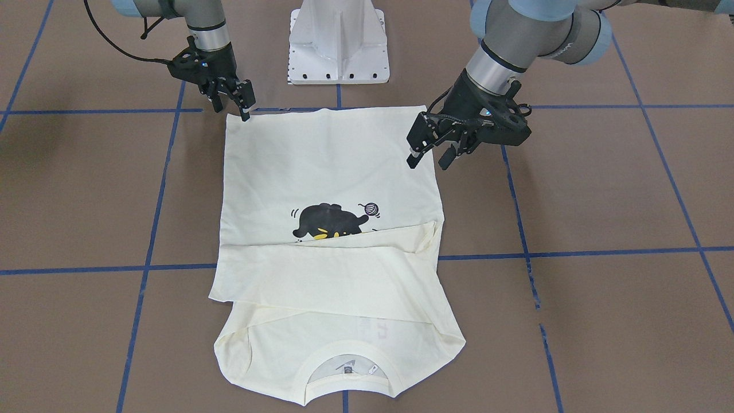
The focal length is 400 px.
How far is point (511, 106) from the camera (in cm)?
56.3
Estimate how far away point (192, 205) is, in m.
0.87
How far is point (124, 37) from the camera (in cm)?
106.6
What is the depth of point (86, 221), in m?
0.84
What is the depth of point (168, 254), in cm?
81.9
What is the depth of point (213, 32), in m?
0.78
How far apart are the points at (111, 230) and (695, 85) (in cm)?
151.1
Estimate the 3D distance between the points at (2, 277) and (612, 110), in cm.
144.1
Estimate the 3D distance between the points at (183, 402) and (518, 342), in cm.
63.6
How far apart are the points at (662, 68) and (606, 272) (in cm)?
67.9
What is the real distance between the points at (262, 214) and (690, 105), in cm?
115.2
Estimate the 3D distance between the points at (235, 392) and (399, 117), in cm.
70.6
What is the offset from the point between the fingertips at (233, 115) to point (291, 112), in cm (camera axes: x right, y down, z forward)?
13.7, -1.2, 2.2
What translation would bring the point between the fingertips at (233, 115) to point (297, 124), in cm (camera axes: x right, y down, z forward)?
15.3, 1.8, 1.1
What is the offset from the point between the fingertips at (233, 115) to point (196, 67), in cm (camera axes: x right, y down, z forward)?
-1.1, -5.2, -17.5
